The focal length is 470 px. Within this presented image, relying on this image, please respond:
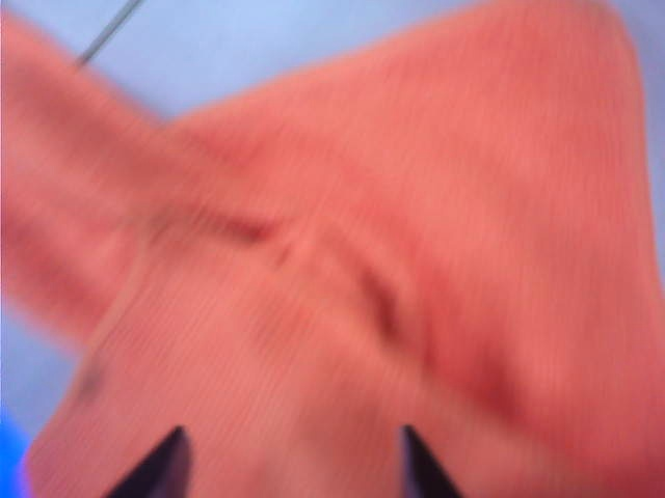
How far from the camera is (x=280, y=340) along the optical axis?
146mm

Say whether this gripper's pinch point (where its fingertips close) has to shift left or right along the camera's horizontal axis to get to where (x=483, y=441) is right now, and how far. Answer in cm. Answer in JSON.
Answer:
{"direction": "right", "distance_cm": 5.2}

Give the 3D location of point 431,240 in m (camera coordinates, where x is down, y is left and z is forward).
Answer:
(-0.002, -0.027, 0.138)

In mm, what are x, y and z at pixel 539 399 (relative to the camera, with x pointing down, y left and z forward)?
(45, -59, 139)

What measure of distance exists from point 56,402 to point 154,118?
4.12 inches

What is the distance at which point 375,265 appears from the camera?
0.460 feet

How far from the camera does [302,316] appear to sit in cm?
14.4

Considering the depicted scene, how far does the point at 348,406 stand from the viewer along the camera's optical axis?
14.5cm

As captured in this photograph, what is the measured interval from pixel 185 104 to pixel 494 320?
11.2 centimetres

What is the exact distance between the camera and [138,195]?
0.490 feet

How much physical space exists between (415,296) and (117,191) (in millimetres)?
99

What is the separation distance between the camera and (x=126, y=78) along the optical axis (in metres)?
0.145

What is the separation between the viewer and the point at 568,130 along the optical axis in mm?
128

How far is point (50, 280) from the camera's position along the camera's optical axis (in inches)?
6.21

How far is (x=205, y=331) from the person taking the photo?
0.151 m

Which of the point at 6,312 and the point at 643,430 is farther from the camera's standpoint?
the point at 6,312

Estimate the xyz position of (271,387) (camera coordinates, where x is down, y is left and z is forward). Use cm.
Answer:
(4.4, 2.1, 14.8)

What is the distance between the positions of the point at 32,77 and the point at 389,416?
154 millimetres

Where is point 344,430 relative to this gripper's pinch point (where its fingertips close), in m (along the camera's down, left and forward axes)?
(0.019, -0.011, 0.050)

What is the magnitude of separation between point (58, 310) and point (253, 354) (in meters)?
0.069

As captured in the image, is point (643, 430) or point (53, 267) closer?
point (643, 430)

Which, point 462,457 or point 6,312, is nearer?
point 462,457

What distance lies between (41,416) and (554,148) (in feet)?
0.623

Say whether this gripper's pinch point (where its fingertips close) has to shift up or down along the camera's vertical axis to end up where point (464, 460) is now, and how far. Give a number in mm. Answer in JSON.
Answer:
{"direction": "down", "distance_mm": 26}

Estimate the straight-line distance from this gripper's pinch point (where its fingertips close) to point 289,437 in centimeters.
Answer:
5.8
